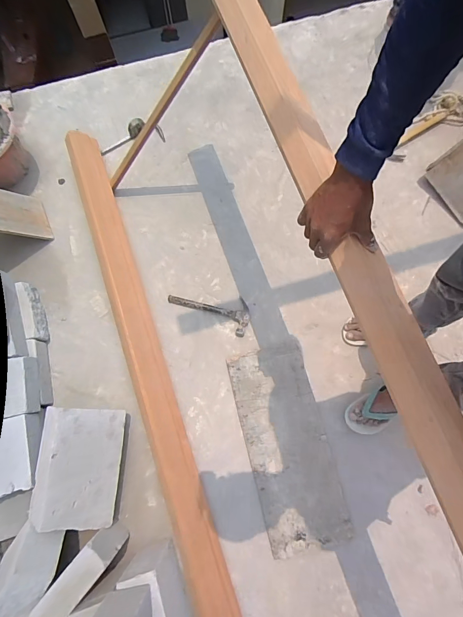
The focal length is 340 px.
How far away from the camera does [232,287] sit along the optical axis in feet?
3.789

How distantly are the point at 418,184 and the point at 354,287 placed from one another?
0.923 metres

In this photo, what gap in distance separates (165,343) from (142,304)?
151 mm

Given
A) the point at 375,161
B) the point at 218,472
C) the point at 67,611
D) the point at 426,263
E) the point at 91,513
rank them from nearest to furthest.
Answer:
the point at 375,161 → the point at 67,611 → the point at 91,513 → the point at 218,472 → the point at 426,263

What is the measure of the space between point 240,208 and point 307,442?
32.22 inches

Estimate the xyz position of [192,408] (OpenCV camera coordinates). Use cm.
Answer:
(-12.1, 31.2, 105.7)

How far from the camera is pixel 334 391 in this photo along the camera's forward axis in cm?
106.7

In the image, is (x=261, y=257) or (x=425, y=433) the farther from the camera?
(x=261, y=257)

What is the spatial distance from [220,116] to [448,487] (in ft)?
4.507

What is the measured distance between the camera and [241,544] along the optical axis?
94.9 cm

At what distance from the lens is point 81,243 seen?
118.9cm

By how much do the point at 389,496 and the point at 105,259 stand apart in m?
1.171

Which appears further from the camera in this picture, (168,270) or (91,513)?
(168,270)

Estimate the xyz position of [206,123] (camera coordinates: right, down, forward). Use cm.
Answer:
(-9.6, -72.3, 132.3)

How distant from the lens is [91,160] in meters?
1.230

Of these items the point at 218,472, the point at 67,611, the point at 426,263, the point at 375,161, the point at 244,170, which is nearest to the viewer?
the point at 375,161

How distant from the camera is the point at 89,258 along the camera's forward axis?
3.885 ft

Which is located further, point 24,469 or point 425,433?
point 24,469

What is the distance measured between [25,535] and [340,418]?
2.922ft

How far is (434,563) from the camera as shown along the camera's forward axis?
95.5 centimetres

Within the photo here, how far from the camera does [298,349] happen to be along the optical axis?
1101 millimetres

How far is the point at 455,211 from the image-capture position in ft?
3.807

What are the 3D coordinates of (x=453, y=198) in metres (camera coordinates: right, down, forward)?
(0.755, -0.373, 1.148)
